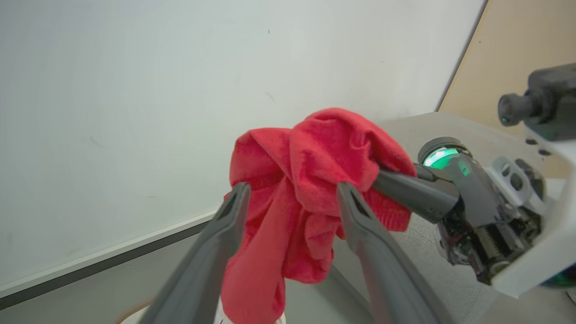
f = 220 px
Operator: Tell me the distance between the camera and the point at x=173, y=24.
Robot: approximately 43.0 centimetres
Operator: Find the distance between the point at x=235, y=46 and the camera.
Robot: approximately 52.6 centimetres
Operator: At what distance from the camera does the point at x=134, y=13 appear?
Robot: approximately 38.5 centimetres
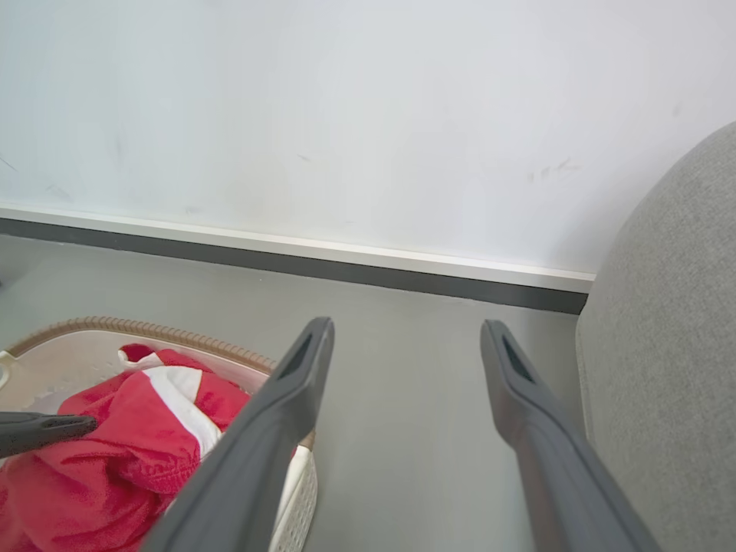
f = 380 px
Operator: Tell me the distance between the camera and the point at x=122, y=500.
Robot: approximately 23.3 centimetres
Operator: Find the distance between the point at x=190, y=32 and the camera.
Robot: approximately 42.6 centimetres
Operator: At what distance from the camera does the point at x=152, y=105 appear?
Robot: approximately 50.1 centimetres
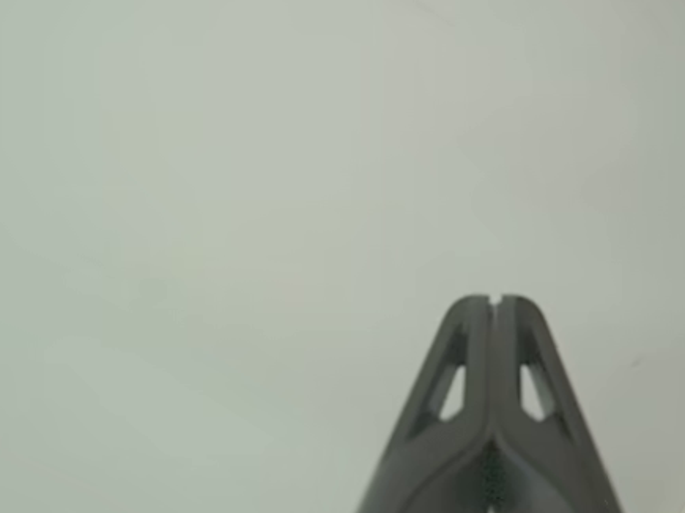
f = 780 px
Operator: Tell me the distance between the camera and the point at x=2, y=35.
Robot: approximately 57.1 centimetres
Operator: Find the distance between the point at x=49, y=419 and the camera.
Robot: approximately 72.9 centimetres
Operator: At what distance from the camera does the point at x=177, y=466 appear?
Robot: approximately 75.1 centimetres
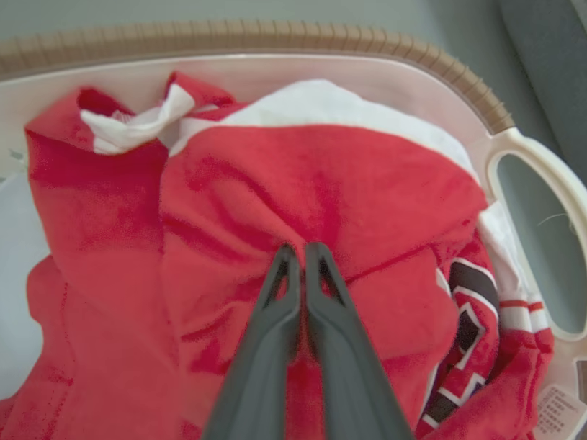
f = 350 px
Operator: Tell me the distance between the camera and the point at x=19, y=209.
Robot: approximately 16.9 centimetres
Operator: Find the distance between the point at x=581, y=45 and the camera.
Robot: approximately 28.9 centimetres
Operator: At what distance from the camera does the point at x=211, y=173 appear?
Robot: approximately 11.2 centimetres
